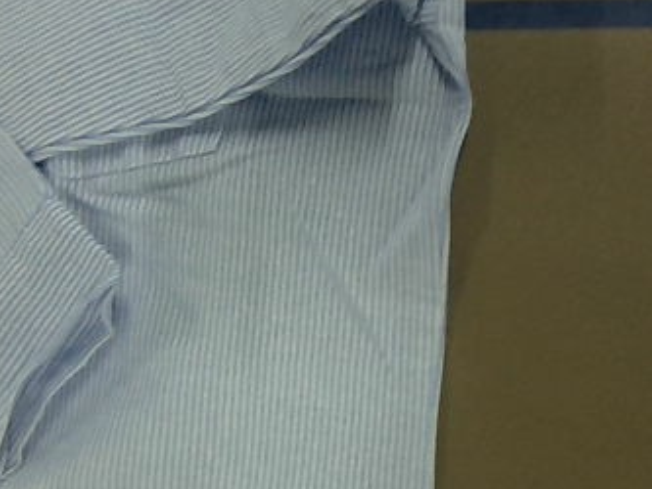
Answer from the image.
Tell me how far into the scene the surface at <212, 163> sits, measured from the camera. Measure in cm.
About 31.2 cm
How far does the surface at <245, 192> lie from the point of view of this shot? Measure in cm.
About 30.8 cm
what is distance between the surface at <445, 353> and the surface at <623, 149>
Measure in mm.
About 86 mm
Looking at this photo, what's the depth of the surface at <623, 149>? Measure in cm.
About 28.1 cm
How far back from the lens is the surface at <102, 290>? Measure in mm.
About 309 mm
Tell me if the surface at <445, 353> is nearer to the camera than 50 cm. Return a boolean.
True
